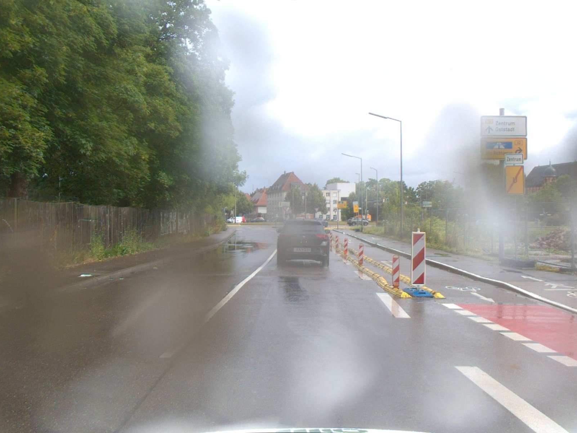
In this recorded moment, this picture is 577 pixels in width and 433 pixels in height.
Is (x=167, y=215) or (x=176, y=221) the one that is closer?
(x=167, y=215)

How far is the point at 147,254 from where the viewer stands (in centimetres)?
2542

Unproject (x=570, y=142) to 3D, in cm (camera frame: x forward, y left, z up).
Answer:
(1939, -942, 234)

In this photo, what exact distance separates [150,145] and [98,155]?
10.0 meters

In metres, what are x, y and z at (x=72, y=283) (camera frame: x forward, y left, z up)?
(14.17, 5.25, -1.55)

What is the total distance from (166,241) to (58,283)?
55.7 ft

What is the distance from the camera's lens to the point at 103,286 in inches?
595

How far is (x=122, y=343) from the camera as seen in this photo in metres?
7.34

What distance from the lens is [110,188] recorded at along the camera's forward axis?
79.5 ft

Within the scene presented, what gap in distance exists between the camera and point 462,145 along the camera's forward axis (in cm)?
2048

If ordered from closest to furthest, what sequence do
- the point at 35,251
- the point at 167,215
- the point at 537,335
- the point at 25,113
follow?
the point at 537,335
the point at 25,113
the point at 35,251
the point at 167,215

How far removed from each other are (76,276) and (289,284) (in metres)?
6.48

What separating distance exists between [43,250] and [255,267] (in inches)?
249

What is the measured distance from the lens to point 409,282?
14466mm

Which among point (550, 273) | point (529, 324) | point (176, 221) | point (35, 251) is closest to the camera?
point (529, 324)

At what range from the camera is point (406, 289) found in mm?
12189

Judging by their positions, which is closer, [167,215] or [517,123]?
[517,123]

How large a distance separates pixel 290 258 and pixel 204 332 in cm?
1086

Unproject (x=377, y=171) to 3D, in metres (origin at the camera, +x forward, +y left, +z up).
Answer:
(12.33, -1.89, 0.91)

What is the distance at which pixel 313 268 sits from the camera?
18.7m

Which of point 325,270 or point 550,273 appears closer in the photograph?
point 550,273

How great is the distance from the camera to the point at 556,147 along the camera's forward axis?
19819 mm

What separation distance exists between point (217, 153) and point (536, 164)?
1459 centimetres
